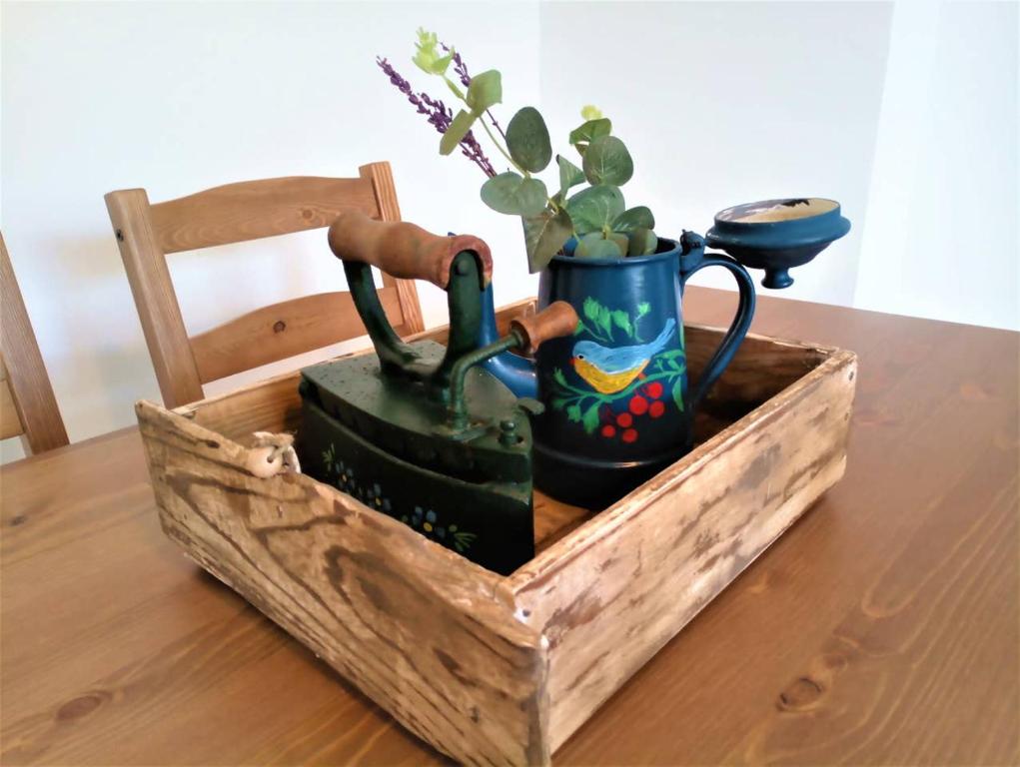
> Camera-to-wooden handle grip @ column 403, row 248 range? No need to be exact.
0.65 metres
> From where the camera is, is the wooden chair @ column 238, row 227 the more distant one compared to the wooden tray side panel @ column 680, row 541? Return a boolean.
true
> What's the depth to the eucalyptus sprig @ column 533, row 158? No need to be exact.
0.67 metres
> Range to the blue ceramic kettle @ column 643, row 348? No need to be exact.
0.70 metres
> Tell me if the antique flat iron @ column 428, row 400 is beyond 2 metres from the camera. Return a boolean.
false
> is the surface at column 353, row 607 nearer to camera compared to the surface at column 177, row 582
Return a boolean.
true
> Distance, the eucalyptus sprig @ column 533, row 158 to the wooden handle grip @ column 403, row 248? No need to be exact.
0.11 metres
